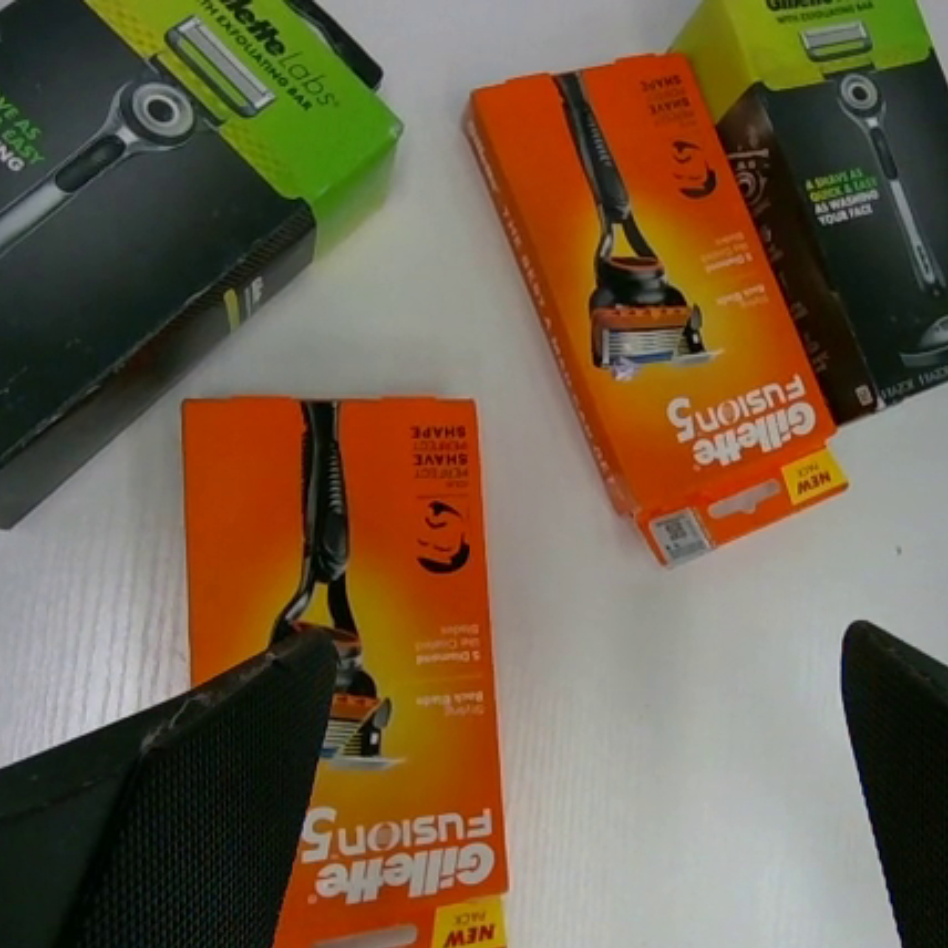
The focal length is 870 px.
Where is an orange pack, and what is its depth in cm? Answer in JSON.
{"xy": [672, 333], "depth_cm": 34.9}
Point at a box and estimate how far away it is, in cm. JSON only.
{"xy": [346, 499], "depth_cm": 29.7}
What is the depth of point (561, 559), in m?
0.346
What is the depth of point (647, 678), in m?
0.353
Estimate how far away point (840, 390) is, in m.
0.357
